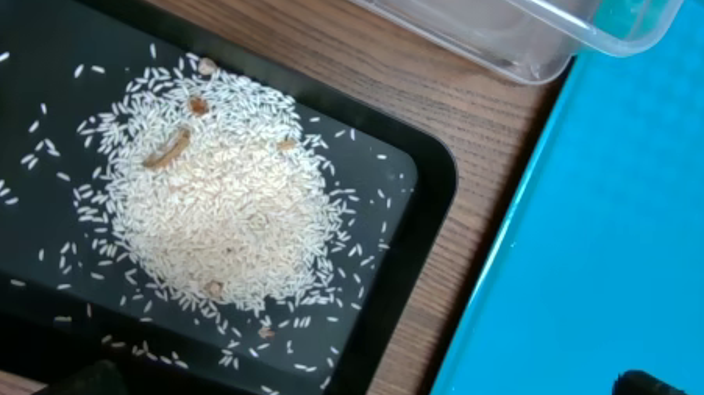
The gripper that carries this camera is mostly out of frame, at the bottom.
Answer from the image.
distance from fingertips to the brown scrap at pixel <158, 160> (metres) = 0.217
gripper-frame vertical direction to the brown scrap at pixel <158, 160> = down
